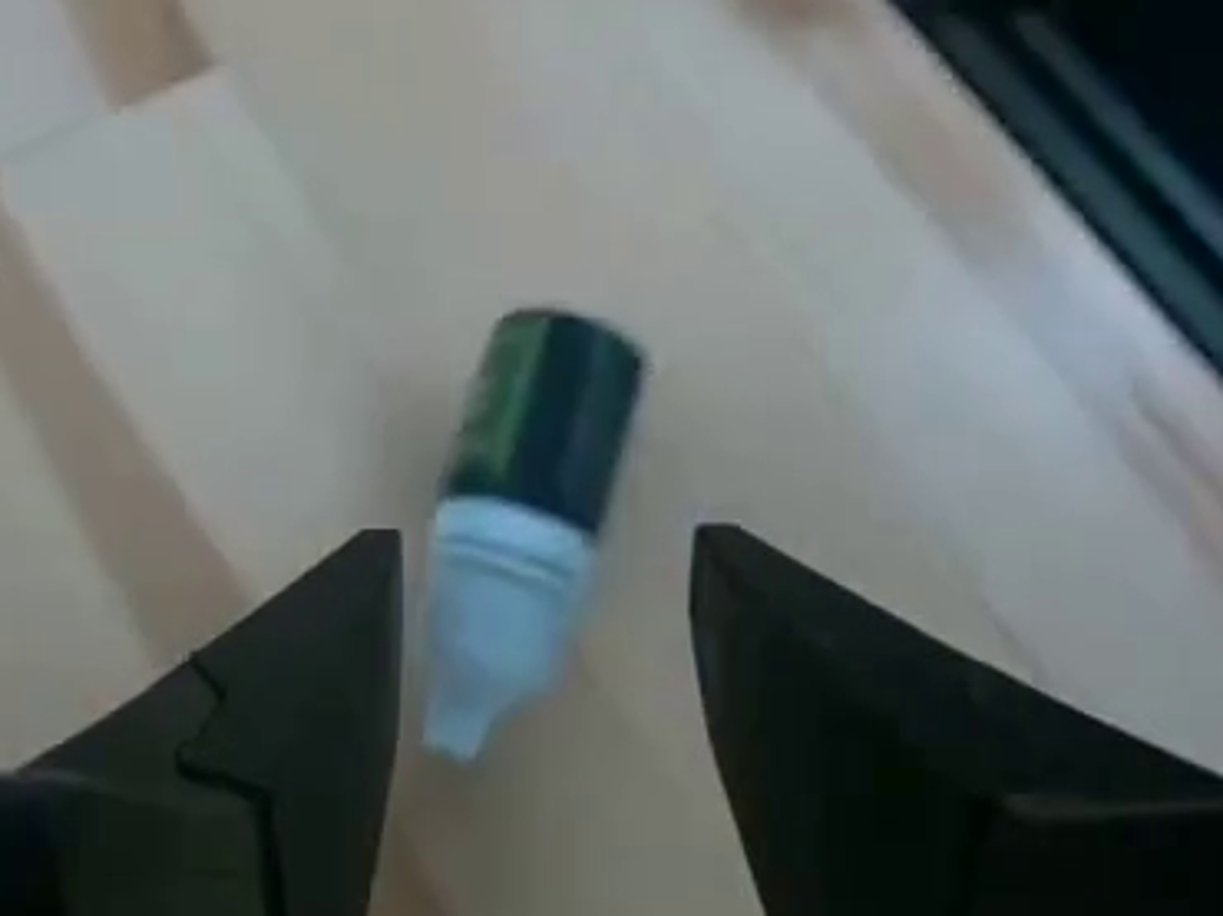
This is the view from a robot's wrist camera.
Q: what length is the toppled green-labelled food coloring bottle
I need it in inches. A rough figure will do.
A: ~2 inches.
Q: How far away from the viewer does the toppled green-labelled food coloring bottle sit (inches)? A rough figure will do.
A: ~5 inches.
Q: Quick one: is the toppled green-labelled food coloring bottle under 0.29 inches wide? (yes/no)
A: No.
